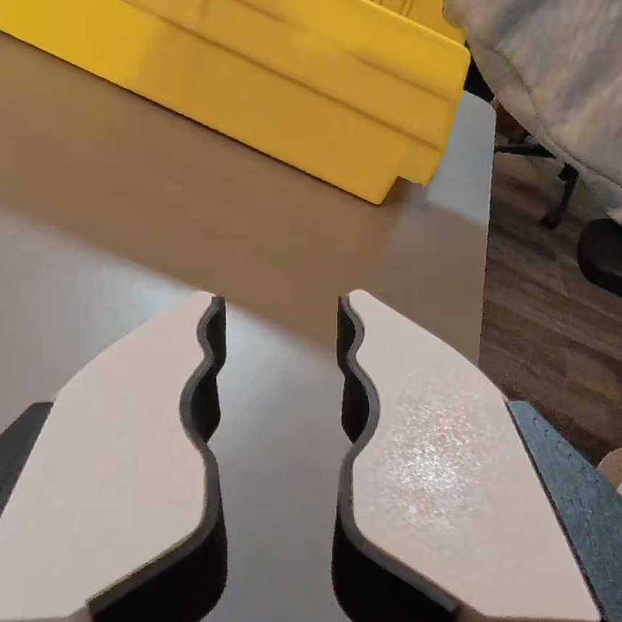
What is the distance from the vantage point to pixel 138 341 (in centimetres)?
10.6

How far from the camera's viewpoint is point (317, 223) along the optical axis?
1.100 ft

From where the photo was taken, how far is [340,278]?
307 millimetres

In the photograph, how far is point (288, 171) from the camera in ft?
1.203

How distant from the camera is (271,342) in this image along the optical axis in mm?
254

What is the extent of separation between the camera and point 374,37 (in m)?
0.306

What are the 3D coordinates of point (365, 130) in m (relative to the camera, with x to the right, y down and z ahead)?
(0.030, -0.102, 0.341)

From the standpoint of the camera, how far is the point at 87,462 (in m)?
0.080

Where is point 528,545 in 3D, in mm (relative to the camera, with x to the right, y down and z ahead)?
(26, 28, 70)

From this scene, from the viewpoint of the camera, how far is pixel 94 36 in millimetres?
347

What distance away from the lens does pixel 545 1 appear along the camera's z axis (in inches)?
13.67
